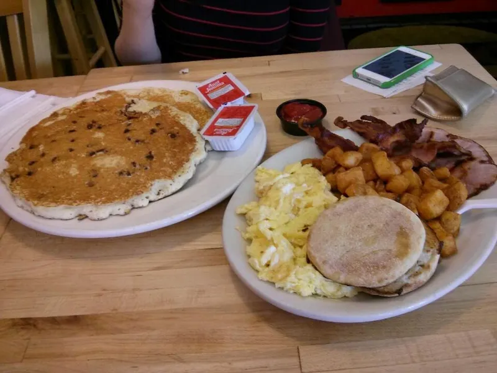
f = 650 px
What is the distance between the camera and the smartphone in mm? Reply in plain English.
The smartphone has a depth from the camera of 905 mm.
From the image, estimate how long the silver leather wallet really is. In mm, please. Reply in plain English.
Along its longest axis, the silver leather wallet measures 102 mm.
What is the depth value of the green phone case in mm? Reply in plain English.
The depth of the green phone case is 886 mm.
